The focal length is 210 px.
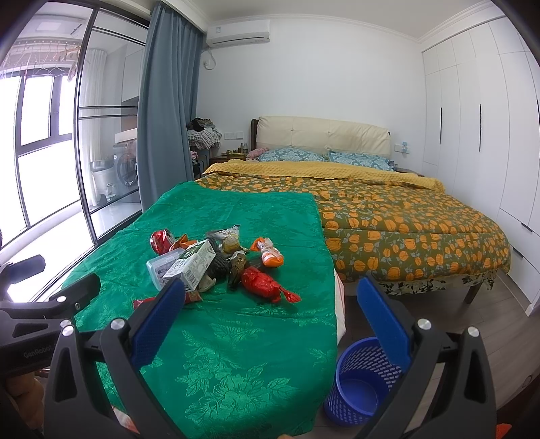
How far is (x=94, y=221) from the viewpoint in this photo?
1.341m

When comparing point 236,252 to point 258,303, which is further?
point 236,252

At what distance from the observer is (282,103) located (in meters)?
2.259

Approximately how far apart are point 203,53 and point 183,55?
0.548 m

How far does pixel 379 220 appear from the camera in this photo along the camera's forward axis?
0.682 m

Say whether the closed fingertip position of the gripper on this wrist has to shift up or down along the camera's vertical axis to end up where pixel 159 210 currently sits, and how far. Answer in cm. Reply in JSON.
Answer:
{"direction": "up", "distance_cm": 8.4}

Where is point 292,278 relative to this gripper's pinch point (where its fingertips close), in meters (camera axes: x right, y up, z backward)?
(0.043, -0.077, -0.285)

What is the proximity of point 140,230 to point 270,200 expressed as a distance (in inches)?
20.29

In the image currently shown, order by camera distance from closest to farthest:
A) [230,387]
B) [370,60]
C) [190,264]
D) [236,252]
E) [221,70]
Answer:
[230,387], [190,264], [236,252], [370,60], [221,70]

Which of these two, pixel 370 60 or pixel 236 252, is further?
pixel 370 60

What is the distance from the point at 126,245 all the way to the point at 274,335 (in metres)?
0.487

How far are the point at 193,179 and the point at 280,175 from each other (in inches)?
49.38

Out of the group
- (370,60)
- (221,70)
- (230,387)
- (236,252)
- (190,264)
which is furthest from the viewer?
(221,70)

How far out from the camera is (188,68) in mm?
1946

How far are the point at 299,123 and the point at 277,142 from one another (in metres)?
0.345

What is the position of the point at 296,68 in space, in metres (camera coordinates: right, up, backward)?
(0.323, 1.896, -2.039)

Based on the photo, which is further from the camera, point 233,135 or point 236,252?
point 233,135

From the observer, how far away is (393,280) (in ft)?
1.943

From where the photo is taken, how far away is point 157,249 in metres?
0.437

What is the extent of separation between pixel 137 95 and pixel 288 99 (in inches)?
80.58

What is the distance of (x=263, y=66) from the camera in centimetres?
208.2

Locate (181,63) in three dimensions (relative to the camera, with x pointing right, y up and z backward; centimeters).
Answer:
(-97.8, 174.5, -162.8)

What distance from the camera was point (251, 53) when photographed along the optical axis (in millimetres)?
2019

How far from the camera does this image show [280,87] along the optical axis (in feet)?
7.135

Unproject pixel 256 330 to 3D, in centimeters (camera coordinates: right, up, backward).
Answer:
(-2.2, -16.5, -28.9)

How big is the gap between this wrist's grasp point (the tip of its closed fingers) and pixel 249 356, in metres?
0.190

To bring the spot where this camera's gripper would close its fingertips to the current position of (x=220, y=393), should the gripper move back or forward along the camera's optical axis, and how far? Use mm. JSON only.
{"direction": "forward", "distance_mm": 55}
